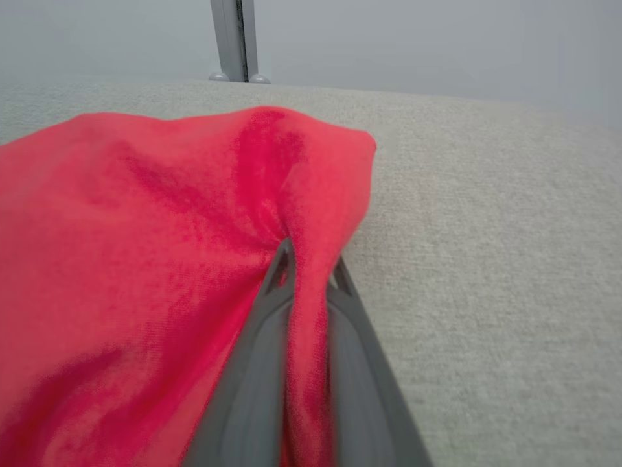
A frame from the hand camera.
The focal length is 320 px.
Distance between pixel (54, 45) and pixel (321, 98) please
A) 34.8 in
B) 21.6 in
B
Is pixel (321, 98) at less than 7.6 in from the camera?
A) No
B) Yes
A
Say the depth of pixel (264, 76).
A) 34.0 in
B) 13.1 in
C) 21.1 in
C
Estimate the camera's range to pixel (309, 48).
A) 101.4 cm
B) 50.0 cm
B
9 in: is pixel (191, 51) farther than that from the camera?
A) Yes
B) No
A
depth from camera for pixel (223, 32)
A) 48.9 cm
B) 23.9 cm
A
